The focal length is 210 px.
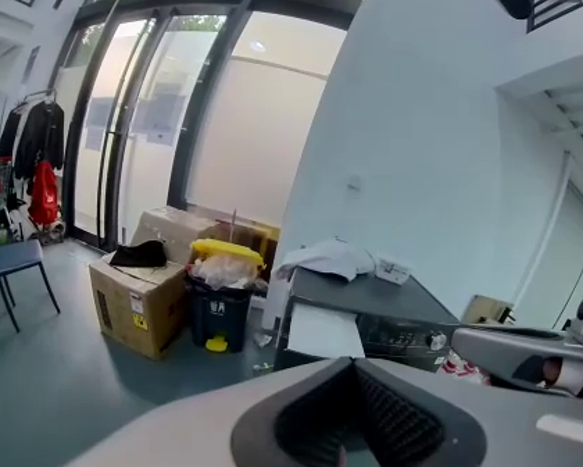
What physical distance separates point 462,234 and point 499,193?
47.8 cm

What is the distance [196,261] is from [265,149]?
970 millimetres

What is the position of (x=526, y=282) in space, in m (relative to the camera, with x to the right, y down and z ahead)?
(2.273, 0.426, 1.198)

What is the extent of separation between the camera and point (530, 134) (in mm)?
983

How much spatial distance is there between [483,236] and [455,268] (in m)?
0.357

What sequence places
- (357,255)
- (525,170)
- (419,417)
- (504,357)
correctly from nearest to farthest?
1. (419,417)
2. (504,357)
3. (357,255)
4. (525,170)

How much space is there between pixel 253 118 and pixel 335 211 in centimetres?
99.3

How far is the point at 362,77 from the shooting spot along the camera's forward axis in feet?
3.728

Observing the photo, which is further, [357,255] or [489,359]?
[357,255]

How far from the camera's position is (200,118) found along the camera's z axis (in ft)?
5.370

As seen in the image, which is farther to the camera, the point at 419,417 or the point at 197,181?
the point at 197,181

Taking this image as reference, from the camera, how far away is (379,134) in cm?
119.3

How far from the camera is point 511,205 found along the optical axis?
3.684ft

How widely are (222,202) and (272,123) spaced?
0.729 metres

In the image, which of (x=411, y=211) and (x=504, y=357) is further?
(x=411, y=211)

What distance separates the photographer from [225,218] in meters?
1.785

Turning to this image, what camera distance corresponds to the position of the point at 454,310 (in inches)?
52.97

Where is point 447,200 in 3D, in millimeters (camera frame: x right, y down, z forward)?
(1057, -262, 1193)

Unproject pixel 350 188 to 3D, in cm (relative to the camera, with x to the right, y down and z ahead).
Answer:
(36.0, -29.1, 128.2)

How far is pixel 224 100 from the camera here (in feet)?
5.273

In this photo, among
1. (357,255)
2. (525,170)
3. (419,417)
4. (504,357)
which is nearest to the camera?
(419,417)

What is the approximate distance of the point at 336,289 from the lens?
2.002ft

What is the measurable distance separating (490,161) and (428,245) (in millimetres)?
835
